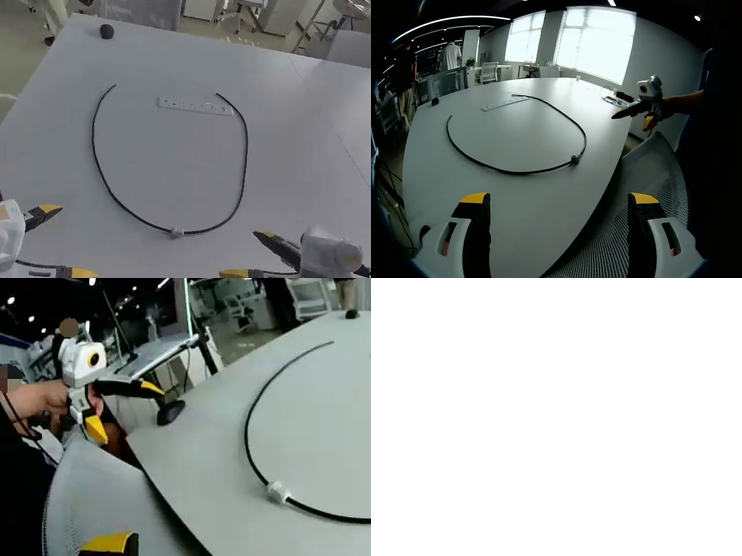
From the camera's viewpoint, the farther of point [95, 363] and the gland at pixel [275, 493] is point [95, 363].
The depth of point [189, 317] is twenty-six inches.
Seen from the camera, point [355, 359] lies at a depth of eighteen inches.
When point [322, 452] and point [285, 393] are compared by distance to the camera, the closer is point [322, 452].
